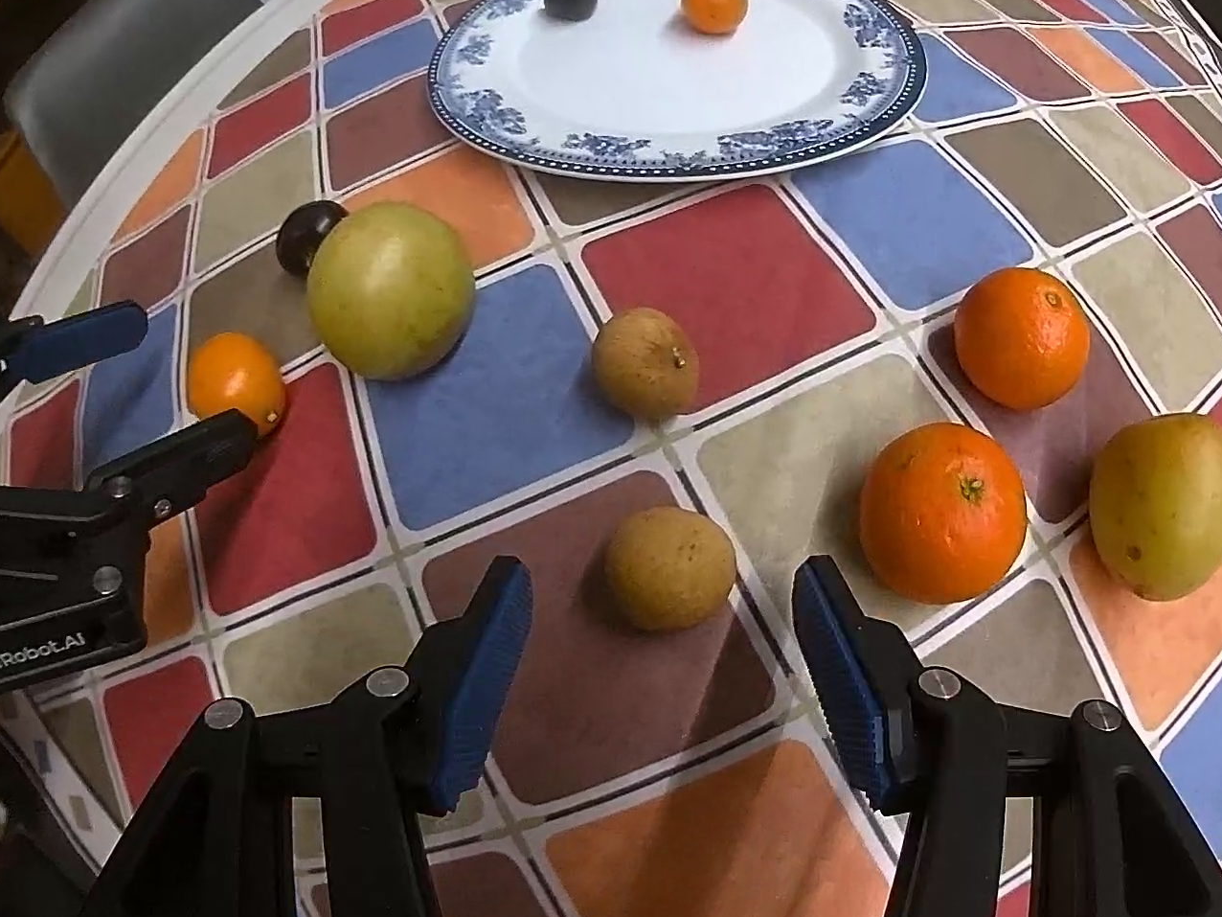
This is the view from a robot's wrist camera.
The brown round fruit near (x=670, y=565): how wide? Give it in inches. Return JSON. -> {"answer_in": 1.1}
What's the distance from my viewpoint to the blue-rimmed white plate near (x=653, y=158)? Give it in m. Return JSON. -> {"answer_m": 0.181}
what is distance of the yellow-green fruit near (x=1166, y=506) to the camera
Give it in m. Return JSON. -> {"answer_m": 0.098}
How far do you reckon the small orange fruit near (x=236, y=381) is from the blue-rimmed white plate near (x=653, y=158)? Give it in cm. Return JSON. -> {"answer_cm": 14.8}
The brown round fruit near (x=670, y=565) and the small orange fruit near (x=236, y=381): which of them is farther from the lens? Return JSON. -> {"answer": "small orange fruit"}
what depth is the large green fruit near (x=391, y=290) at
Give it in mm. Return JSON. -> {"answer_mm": 136}
